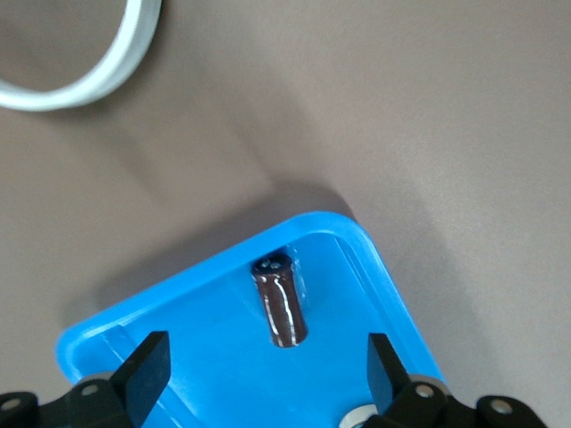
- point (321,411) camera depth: 31.0 centimetres
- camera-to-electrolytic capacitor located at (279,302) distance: 24.2 centimetres
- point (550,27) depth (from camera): 19.9 centimetres
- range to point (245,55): 21.8 centimetres
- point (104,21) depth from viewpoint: 21.8 centimetres
